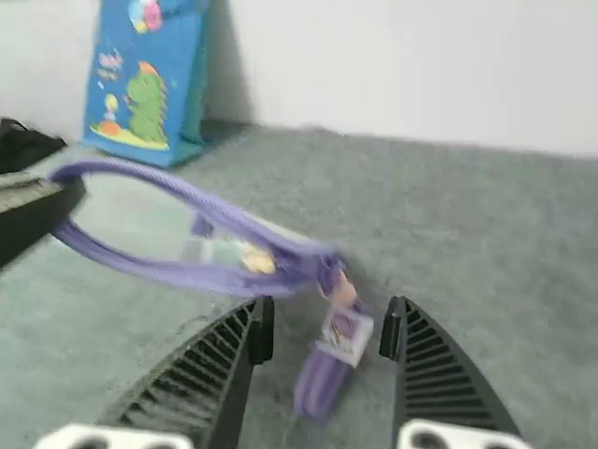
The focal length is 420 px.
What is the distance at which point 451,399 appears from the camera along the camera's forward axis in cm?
8.5

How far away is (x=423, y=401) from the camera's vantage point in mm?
85

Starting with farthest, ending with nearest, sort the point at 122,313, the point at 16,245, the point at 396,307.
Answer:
the point at 122,313, the point at 16,245, the point at 396,307

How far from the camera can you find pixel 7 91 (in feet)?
3.31

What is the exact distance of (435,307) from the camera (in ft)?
1.01

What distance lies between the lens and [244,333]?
0.11m

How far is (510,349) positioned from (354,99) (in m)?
0.35

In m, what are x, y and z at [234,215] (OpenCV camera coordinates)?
(-0.032, -0.004, 0.185)

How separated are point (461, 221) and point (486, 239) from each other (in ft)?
0.10

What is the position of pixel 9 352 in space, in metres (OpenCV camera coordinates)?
(-0.242, 0.103, 0.341)

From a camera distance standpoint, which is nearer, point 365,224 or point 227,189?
point 365,224

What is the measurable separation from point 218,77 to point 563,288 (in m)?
0.52

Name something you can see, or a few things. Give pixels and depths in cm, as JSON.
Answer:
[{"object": "bright blue cardboard box", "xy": [150, 79], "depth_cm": 55.9}]

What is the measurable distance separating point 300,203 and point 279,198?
28 millimetres

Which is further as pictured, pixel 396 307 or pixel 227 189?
pixel 227 189

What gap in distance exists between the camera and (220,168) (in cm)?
53.5

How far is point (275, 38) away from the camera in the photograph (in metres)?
0.53

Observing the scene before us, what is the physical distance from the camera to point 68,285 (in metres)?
0.40
